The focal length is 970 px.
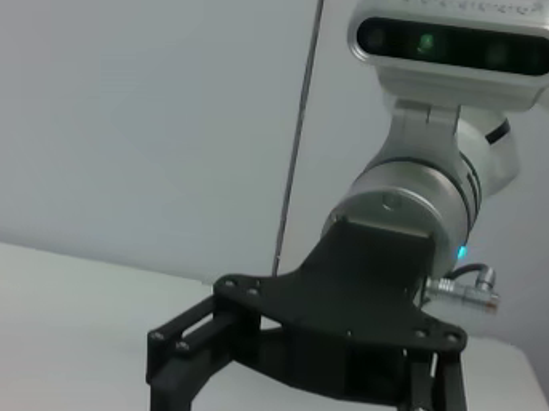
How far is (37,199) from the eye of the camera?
3.009ft

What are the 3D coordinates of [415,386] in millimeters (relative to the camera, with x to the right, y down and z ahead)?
(52, 67, 368)

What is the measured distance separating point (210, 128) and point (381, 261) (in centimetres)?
48.1

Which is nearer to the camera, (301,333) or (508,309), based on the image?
(301,333)

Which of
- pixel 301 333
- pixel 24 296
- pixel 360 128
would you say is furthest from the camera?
pixel 360 128

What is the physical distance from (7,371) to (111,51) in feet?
1.188

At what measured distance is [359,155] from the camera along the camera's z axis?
0.881 m

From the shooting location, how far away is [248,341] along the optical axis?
0.407m

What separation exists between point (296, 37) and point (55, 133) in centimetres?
24.3

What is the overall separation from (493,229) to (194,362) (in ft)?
1.785

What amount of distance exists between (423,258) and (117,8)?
1.753 feet

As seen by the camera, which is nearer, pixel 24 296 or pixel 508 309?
pixel 24 296

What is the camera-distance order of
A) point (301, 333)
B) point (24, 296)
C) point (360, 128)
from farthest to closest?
1. point (360, 128)
2. point (24, 296)
3. point (301, 333)

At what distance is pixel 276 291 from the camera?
413 mm

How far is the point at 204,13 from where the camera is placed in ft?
2.858

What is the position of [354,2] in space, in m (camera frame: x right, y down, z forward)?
(0.069, -0.177, 0.857)

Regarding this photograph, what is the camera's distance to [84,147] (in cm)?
90.4

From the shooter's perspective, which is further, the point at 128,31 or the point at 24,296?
the point at 128,31

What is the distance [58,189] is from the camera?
914 millimetres

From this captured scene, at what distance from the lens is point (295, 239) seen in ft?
2.953

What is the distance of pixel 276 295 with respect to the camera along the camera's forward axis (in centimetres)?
40.9

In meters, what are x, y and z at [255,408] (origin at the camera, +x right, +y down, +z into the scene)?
(-0.013, 0.133, 0.638)

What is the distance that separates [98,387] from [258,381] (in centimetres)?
11.8
